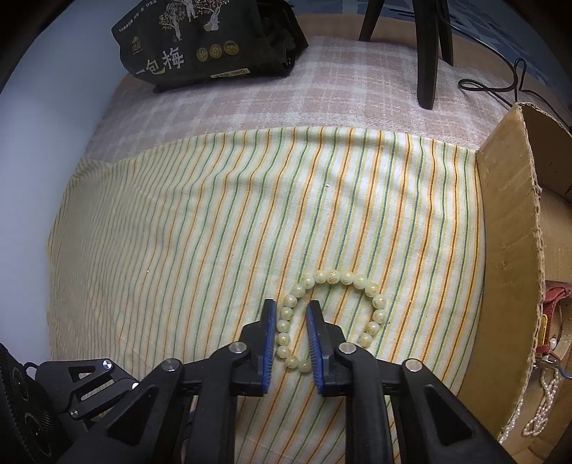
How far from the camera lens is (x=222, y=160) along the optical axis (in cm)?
15.0

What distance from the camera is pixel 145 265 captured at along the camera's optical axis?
155mm

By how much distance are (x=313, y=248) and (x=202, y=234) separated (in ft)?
0.25

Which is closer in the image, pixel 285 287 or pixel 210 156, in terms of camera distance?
pixel 285 287

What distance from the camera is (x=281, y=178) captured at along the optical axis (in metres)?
0.13

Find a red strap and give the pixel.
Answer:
[554, 300]

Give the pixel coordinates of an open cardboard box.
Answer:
(508, 250)

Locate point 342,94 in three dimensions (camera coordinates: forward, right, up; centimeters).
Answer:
(14.0, 4.4, 12.3)

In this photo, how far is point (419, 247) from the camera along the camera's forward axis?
106 millimetres

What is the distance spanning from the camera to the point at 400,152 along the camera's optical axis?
0.11 metres

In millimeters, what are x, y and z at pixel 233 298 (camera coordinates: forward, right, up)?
(129, -33, -31)

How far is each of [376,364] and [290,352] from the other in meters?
0.06

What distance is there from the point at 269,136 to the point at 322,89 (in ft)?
0.22

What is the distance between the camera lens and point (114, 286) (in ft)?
0.53

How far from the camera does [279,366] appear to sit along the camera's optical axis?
0.372 ft

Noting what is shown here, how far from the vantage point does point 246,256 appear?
13.2 cm

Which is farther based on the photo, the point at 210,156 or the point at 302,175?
the point at 210,156

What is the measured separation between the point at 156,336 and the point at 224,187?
12.6 cm

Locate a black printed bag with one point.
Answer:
(211, 39)

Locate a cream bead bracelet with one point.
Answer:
(334,314)

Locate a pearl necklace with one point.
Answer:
(543, 403)
